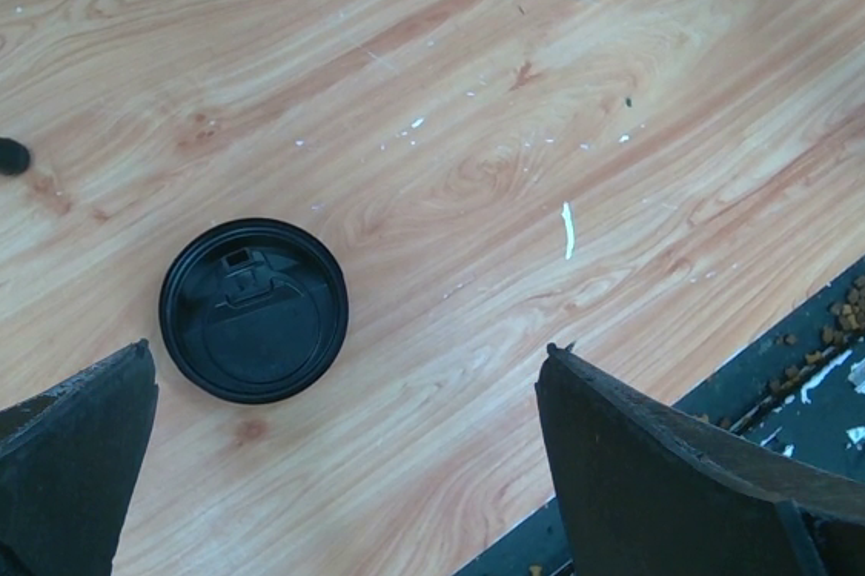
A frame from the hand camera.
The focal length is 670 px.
Question: Does reaching the black lid at (252, 294) mean moving the hand left or right?
Answer: left

Question: Please estimate how far the black lid at (252, 294) lies ahead of the gripper tips along its pointing axis. (in inches)
Answer: 5.0 in

